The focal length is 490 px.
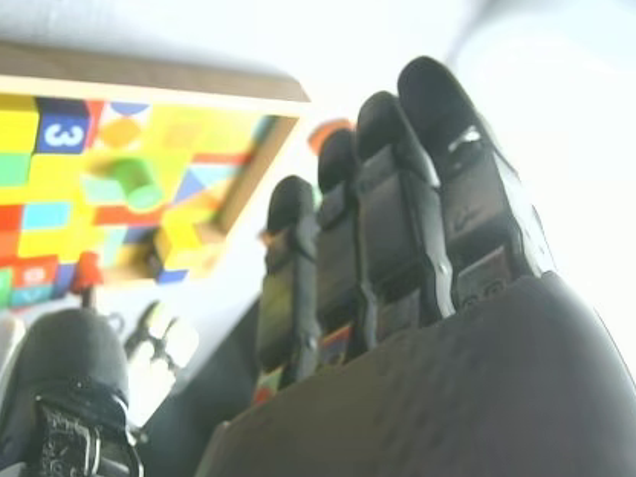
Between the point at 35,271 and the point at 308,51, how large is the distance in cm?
22.9

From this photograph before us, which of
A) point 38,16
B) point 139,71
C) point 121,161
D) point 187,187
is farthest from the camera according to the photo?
point 187,187

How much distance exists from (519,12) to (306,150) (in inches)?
7.54

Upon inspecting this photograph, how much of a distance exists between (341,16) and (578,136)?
22.2cm

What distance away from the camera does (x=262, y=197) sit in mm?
412

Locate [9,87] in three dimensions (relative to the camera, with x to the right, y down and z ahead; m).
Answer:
(-0.138, -0.067, 0.221)

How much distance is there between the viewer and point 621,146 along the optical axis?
39.0 cm

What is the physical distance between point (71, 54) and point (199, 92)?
6.5 centimetres

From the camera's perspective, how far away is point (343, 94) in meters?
0.378

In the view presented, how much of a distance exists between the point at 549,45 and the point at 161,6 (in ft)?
0.974

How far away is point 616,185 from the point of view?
15.77 inches

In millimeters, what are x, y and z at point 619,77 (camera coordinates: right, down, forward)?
(221, -118, 375)

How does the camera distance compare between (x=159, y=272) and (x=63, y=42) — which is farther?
(x=159, y=272)

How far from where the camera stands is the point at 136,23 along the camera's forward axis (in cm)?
25.3

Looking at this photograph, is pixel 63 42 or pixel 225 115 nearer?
pixel 63 42

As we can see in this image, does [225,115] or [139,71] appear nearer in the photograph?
[139,71]

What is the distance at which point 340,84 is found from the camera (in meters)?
0.368

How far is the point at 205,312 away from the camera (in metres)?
0.575

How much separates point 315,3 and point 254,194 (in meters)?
0.141

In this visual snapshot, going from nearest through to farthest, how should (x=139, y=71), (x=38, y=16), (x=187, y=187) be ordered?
(x=38, y=16) < (x=139, y=71) < (x=187, y=187)

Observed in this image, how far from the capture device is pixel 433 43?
38.5cm

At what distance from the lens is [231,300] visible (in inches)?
22.91

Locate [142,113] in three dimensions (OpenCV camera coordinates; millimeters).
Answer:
(-102, -72, 290)
